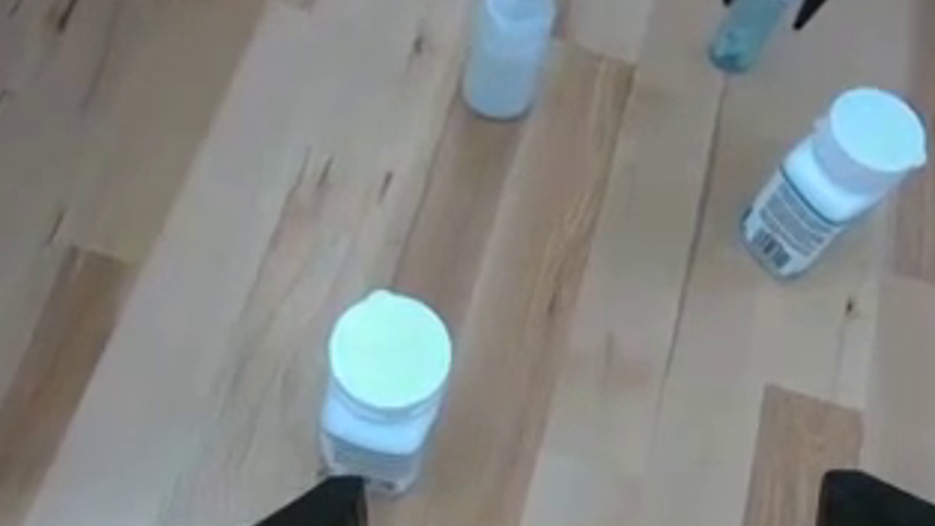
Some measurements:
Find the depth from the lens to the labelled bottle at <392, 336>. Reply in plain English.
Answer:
Estimated at 306 mm.
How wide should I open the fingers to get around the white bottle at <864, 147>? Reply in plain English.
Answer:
About 37 mm.
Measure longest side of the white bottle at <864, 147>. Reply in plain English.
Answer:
About 86 mm, I think.
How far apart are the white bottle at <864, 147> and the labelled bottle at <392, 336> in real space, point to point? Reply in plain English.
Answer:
Around 197 mm, point to point.
